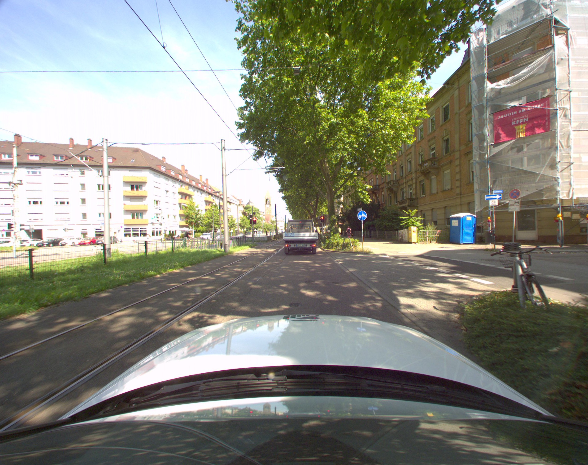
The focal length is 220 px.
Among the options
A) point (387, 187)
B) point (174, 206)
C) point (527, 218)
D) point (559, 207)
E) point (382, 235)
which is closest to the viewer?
point (559, 207)

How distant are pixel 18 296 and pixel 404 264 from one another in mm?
11335

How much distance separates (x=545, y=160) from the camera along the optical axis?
14096 mm

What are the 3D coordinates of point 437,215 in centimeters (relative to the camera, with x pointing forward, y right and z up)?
(2466, 1559, 171)

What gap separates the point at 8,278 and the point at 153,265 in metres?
4.20

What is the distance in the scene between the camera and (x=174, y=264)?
381 inches

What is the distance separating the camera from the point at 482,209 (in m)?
15.8

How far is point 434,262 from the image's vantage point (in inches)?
357

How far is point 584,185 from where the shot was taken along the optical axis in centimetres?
1456

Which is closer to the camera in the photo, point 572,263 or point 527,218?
point 572,263

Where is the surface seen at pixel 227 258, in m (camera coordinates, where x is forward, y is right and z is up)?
(12.67, -4.05, -1.53)

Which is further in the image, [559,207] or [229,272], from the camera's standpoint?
[559,207]

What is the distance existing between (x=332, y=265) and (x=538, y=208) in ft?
48.4

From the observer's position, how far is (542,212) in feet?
50.2

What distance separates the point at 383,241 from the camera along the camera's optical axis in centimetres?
2241

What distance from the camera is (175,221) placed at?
5572cm

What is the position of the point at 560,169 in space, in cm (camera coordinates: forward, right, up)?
(1461, 1741, 404)

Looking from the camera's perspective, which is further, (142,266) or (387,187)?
(387,187)

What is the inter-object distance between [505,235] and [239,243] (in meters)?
22.0

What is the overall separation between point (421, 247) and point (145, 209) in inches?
1975

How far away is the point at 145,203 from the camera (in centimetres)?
4568

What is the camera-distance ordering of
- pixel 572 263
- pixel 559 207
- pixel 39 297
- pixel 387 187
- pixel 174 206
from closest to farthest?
1. pixel 39 297
2. pixel 572 263
3. pixel 559 207
4. pixel 387 187
5. pixel 174 206

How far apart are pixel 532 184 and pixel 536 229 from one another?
3.95 meters
